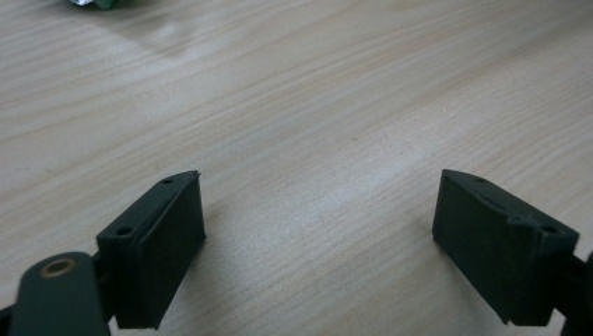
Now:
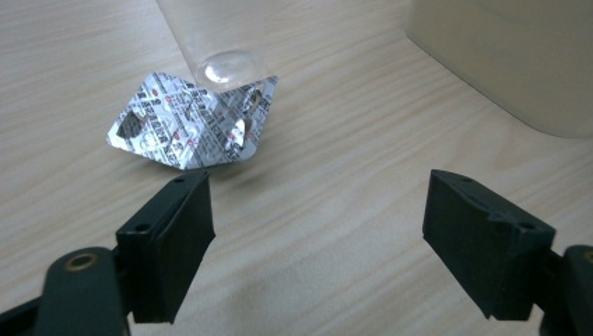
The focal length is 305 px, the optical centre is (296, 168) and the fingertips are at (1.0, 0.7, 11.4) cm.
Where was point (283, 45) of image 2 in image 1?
out of view
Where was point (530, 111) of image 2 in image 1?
out of view
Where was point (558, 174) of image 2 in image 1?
[455, 12]
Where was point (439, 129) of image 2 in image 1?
out of view
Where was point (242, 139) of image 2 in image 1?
out of view
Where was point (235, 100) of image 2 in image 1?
out of view
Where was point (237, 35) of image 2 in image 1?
out of view
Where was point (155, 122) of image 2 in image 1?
out of view
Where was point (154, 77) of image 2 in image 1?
out of view
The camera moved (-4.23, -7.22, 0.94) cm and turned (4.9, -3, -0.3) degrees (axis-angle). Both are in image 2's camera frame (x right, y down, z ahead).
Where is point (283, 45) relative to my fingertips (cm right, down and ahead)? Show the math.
Match in image 1: out of view, so can't triangulate
Estimated depth ≈ 22.2 cm
Right of the camera = (x - centre x) * depth / focal length = (283 - 296) * 22.2 / 305 = -0.9 cm
Down from the camera = (y - centre y) * depth / focal length = (45 - 168) * 22.2 / 305 = -9.0 cm
Offset = (right, down, depth) - fingertips = (-0.9, -9.0, 22.2) - (1.0, 0.7, 11.4) = (-1.9, -9.7, 10.8) cm
If I closed now, would that point be between the fingertips? no
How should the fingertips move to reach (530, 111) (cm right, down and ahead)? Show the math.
Match in image 1: out of view, so can't triangulate
Estimated depth ≈ 16.7 cm
Right of the camera ≈ 13.0 cm
Down from the camera ≈ -3.2 cm
Offset = (right, down, depth) - fingertips = (13.0, -3.2, 16.7) - (1.0, 0.7, 11.4) = (12.0, -3.9, 5.3) cm
If I closed now, would that point be between the fingertips? no
